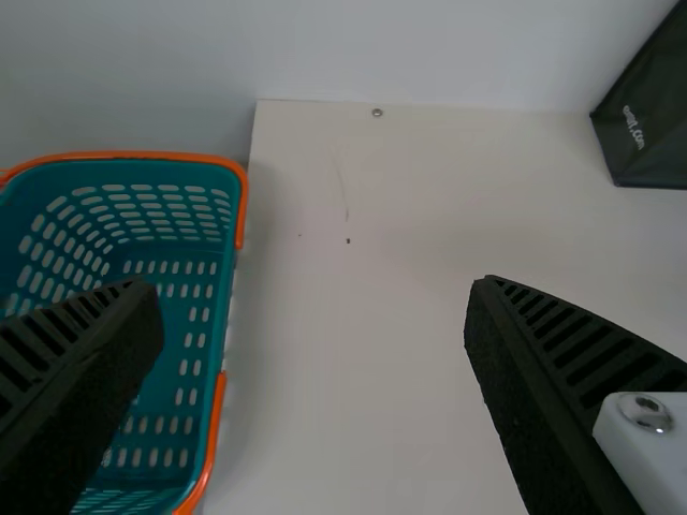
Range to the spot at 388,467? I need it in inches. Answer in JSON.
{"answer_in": 15.4}
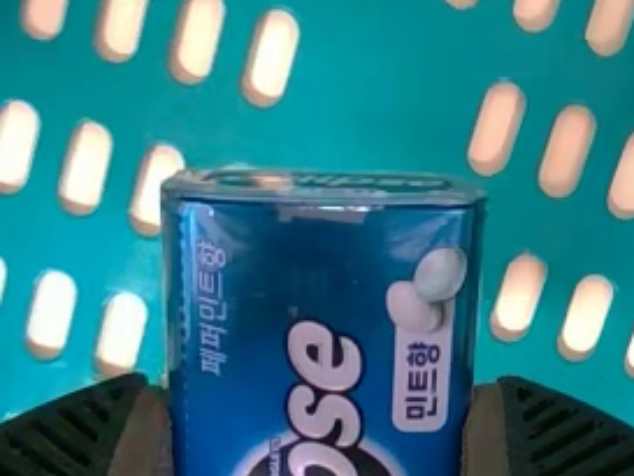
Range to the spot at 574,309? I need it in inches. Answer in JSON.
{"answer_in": 8.7}
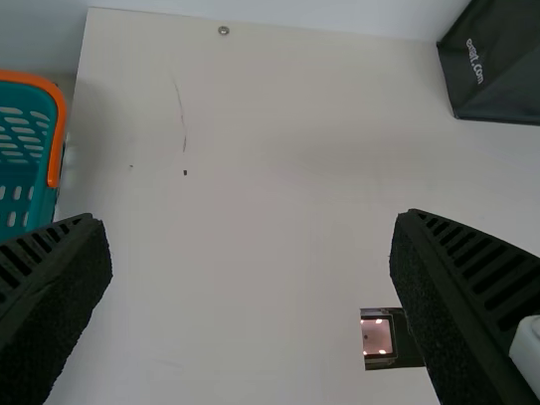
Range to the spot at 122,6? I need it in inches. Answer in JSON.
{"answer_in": 18.9}
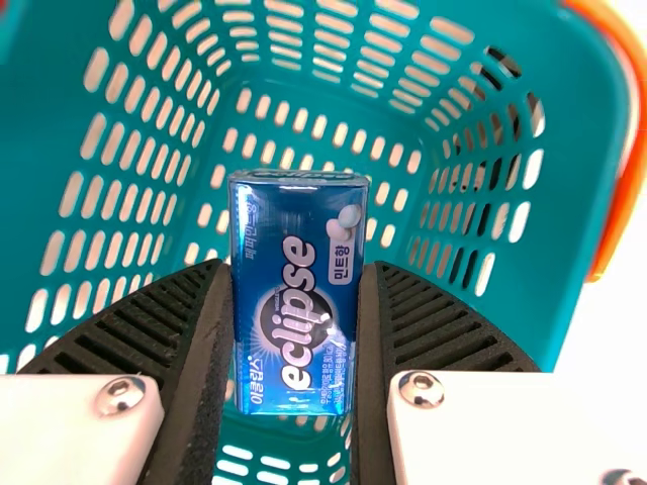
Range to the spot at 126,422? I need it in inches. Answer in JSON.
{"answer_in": 2.4}
